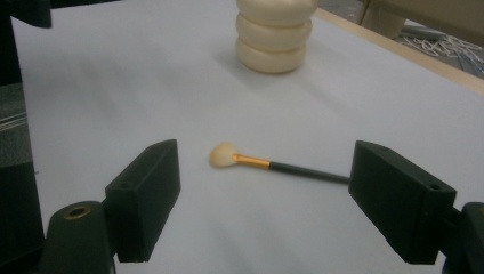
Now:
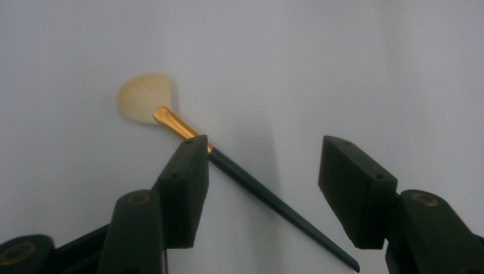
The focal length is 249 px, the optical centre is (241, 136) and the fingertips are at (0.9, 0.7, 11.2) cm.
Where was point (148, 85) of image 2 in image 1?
[224, 146]
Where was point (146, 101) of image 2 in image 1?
[226, 152]
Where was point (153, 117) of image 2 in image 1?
[233, 159]
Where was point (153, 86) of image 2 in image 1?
[226, 146]
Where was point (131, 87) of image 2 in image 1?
[215, 150]
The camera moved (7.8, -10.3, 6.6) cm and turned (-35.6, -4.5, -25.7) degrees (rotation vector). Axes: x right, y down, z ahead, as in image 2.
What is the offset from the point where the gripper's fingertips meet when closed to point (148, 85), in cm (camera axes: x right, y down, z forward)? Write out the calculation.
Match in image 1: (224, 146)
Lens distortion: small
Corrected for the turn = (224, 146) rotated by (35.6, 4.5, 25.7) degrees = (279, -27)
Shift in x = 279 - 148 = 131 px
Pixels from centre = 279 - 241 = 38 px
Depth = (focal length * move right - pixels from centre * move ahead) / shift = (249 * 7.8 - 38 * 6.6) / 131 = (1942.2 - 250.8) / 131 = 1691.4 / 131 = 12.9 cm
Right of the camera = (x - centre x) * depth / focal length = (148 - 241) * 12.9 / 249 = -4.8 cm
Down from the camera = (y - centre y) * depth / focal length = (85 - 136) * 12.9 / 249 = -2.6 cm
Offset = (right, down, depth) - fingertips = (-4.8, -2.6, 12.9) - (0.9, 0.7, 11.2) = (-5.7, -3.3, 1.7) cm
Would the fingertips close on that exact spot? no
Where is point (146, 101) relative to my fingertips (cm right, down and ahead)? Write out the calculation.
Match in image 1: (226, 152)
Lens distortion: small
Corrected for the turn = (226, 152) rotated by (35.6, 4.5, 25.7) degrees = (278, -18)
Shift in x = 278 - 146 = 132 px
Pixels from centre = 278 - 241 = 37 px
Depth = (focal length * move right - pixels from centre * move ahead) / shift = (249 * 7.8 - 37 * 6.6) / 132 = (1942.2 - 244.2) / 132 = 1698 / 132 = 12.9 cm
Right of the camera = (x - centre x) * depth / focal length = (146 - 241) * 12.9 / 249 = -4.9 cm
Down from the camera = (y - centre y) * depth / focal length = (101 - 136) * 12.9 / 249 = -1.8 cm
Offset = (right, down, depth) - fingertips = (-4.9, -1.8, 12.9) - (0.9, 0.7, 11.2) = (-5.8, -2.5, 1.7) cm
Would the fingertips close on that exact spot? no
